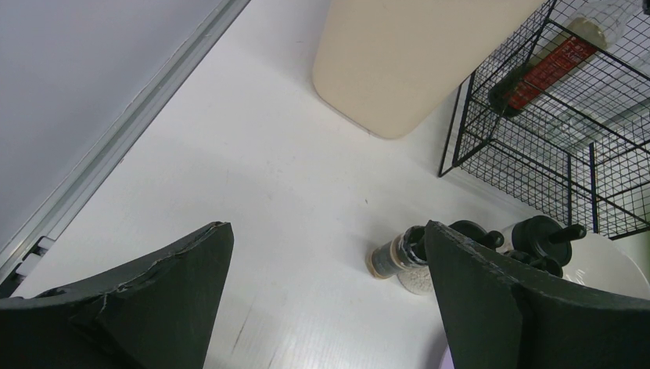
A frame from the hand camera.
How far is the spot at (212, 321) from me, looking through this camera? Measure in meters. 0.126 m.
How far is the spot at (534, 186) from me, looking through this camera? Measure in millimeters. 544 mm.
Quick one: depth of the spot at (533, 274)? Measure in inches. 3.4 in.
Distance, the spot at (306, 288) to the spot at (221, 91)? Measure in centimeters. 28.6 cm.
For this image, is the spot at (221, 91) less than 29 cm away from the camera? No.
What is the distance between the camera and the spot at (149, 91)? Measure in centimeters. 48.7 cm.
